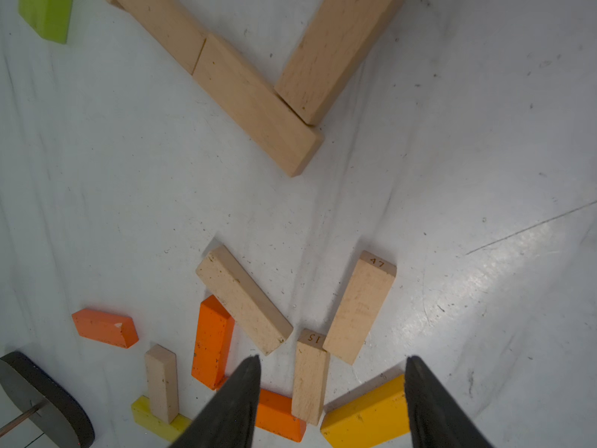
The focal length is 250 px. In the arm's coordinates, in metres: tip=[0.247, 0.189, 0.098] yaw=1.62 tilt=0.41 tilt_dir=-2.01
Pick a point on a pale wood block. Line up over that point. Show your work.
Pale wood block: at (373, 273)
Going straight down, the gripper lands at: (374, 283)
Error right in the image: about -0.002 m
Error up in the image: about 0.006 m
Image right, in the arm's axes = (cos(yaw), sin(yaw)) = (cos(1.62), sin(1.62)) = (-0.049, 0.999)
Image up, in the arm's axes = (-sin(yaw), cos(yaw)) = (-0.999, -0.049)
Move = error right * image right + error up * image up = -0.002 * (-0.049, 0.999) + 0.006 * (-0.999, -0.049) = (-0.006, -0.002) m
New position = tip + move = (0.247, 0.189) + (-0.006, -0.002) = (0.241, 0.187) m
Length of the move = sqrt((-0.006)^2 + (-0.002)^2) = 0.006 m
Lined up to begin with (within 0.02 m)? 0.006 < 0.02, so yes
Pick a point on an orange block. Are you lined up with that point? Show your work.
Orange block: at (102, 326)
Going straight down, the gripper lands at: (374, 283)
Error right in the image: about -0.307 m
Error up in the image: about -0.108 m
Image right, in the arm's axes = (cos(yaw), sin(yaw)) = (cos(1.62), sin(1.62)) = (-0.049, 0.999)
Image up, in the arm's axes = (-sin(yaw), cos(yaw)) = (-0.999, -0.049)
Move = error right * image right + error up * image up = -0.307 * (-0.049, 0.999) + (-0.108) * (-0.999, -0.049) = (0.123, -0.301) m
New position = tip + move = (0.247, 0.189) + (0.123, -0.301) = (0.370, -0.112) m
Length of the move = sqrt(0.123^2 + (-0.301)^2) = 0.325 m
Lined up (within 0.02 m)? 0.325 >= 0.02, so no
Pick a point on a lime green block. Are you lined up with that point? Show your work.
Lime green block: at (52, 17)
Going straight down, the gripper lands at: (374, 283)
Error right in the image: about -0.254 m
Error up in the image: about 0.165 m
Image right, in the arm's axes = (cos(yaw), sin(yaw)) = (cos(1.62), sin(1.62)) = (-0.049, 0.999)
Image up, in the arm's axes = (-sin(yaw), cos(yaw)) = (-0.999, -0.049)
Move = error right * image right + error up * image up = -0.254 * (-0.049, 0.999) + 0.165 * (-0.999, -0.049) = (-0.152, -0.262) m
New position = tip + move = (0.247, 0.189) + (-0.152, -0.262) = (0.095, -0.073) m
Length of the move = sqrt((-0.152)^2 + (-0.262)^2) = 0.303 m
Lined up (within 0.02 m)? 0.303 >= 0.02, so no
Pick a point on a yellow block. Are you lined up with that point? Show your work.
Yellow block: at (370, 421)
Going straight down, the gripper lands at: (374, 283)
Error right in the image: about 0.002 m
Error up in the image: about -0.104 m
Image right, in the arm's axes = (cos(yaw), sin(yaw)) = (cos(1.62), sin(1.62)) = (-0.049, 0.999)
Image up, in the arm's axes = (-sin(yaw), cos(yaw)) = (-0.999, -0.049)
Move = error right * image right + error up * image up = 0.002 * (-0.049, 0.999) + (-0.104) * (-0.999, -0.049) = (0.104, 0.007) m
New position = tip + move = (0.247, 0.189) + (0.104, 0.007) = (0.351, 0.196) m
Length of the move = sqrt(0.104^2 + 0.007^2) = 0.104 m
Lined up (within 0.02 m)? 0.104 >= 0.02, so no
